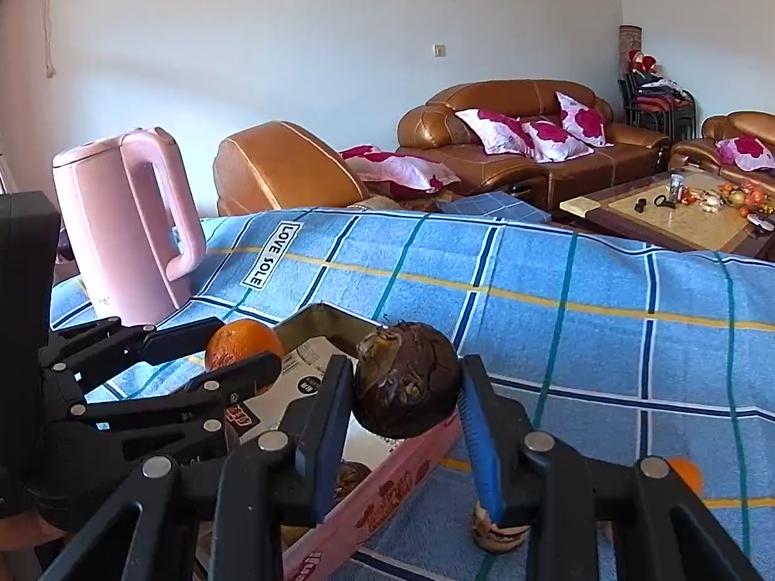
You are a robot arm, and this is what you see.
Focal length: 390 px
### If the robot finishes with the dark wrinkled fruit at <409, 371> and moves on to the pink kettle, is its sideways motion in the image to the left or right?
left

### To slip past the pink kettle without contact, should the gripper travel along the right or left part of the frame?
right

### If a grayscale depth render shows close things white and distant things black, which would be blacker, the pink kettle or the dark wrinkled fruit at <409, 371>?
the pink kettle

